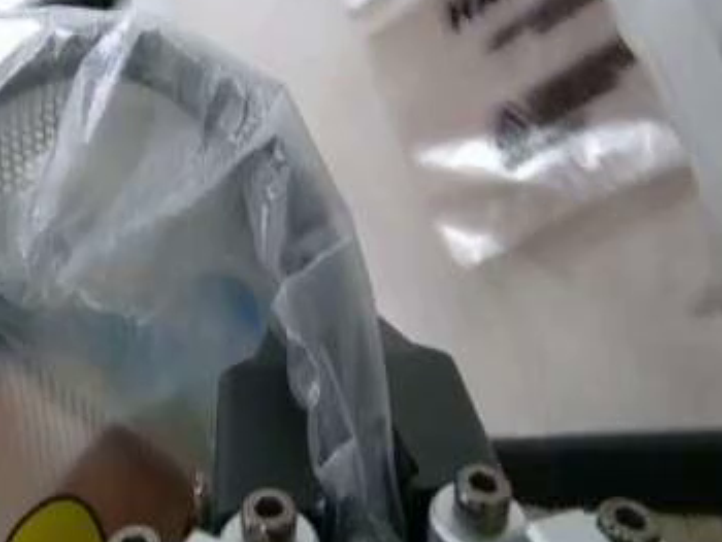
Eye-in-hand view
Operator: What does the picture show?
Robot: A close-up of crumpled clear plastic at the left, a clear plastic packet with dark printing on a pale surface at the upper right, and dark gripper parts with metal screws along the bottom.
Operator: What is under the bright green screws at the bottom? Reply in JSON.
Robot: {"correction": "The screws are metallic grey, not bright green", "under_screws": "white or silver mounts"}
Operator: How far away does pixel 543,271 sit from the point where this was shot in inches?
Robot: ~18.7 in.
Operator: I need to know which is nearer the camera, pixel 487,398 or the point located at 112,126.
Robot: The point located at 112,126.
Operator: What is the true 3D distance from pixel 543,271 to the point located at 112,126 in inches?
Robot: ~14.9 in.
Operator: Give me the range from the camera to pixel 477,56. Measure in inches.
Robot: ~16.9 in.
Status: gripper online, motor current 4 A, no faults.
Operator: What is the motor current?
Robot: 4 A
